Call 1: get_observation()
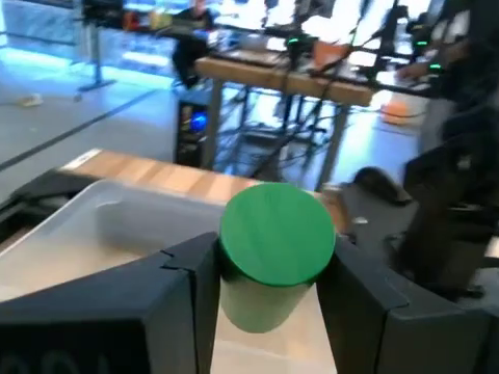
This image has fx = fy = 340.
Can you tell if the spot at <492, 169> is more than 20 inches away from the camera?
No
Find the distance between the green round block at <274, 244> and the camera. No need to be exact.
3 inches
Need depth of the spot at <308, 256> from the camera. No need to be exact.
3 inches
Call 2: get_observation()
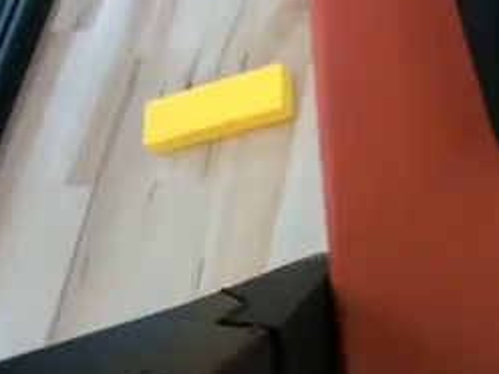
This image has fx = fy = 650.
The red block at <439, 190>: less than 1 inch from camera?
No
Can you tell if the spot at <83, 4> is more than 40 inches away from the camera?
No
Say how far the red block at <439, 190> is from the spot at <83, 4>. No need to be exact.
18 inches
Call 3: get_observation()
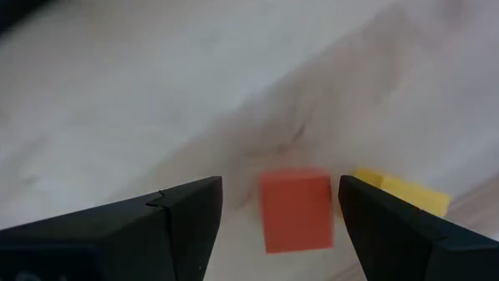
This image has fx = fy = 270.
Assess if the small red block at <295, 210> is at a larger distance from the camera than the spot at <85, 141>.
No
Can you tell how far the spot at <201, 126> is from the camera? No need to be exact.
6 inches
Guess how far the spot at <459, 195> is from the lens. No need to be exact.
5 inches
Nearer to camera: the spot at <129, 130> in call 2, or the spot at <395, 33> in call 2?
The spot at <395, 33> in call 2
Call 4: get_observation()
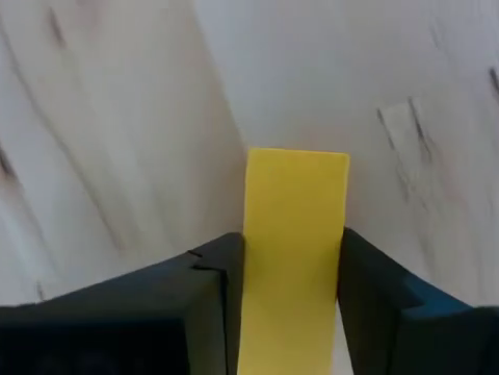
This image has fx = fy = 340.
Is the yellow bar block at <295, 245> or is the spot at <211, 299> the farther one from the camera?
The yellow bar block at <295, 245>
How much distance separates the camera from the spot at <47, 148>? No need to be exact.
4 inches
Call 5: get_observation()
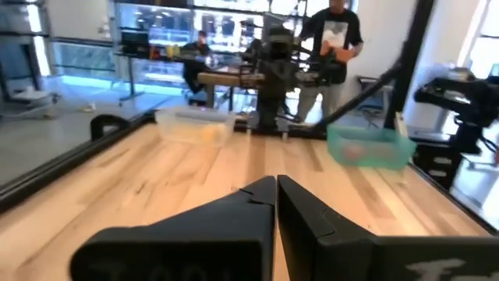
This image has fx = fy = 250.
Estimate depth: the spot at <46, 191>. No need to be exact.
16 inches
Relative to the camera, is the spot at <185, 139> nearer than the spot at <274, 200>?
No
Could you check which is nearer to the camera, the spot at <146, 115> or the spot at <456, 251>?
The spot at <456, 251>
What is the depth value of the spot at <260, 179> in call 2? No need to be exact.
14 inches
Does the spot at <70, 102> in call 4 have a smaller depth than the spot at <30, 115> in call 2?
Yes
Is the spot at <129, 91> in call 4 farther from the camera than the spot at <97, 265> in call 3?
Yes
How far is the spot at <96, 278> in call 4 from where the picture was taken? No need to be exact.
4 inches
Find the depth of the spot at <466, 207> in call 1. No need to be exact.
10 inches
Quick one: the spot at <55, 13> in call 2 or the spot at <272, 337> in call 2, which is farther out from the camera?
The spot at <55, 13> in call 2
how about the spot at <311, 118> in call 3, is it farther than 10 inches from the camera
No
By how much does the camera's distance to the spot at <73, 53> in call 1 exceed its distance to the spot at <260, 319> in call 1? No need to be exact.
161 inches
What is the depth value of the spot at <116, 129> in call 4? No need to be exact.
4 inches
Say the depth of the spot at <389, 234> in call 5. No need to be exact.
15 inches
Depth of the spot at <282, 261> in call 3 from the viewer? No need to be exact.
6 inches
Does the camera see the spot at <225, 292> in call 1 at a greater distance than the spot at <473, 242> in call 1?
No
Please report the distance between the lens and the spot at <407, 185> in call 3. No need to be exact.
4 inches
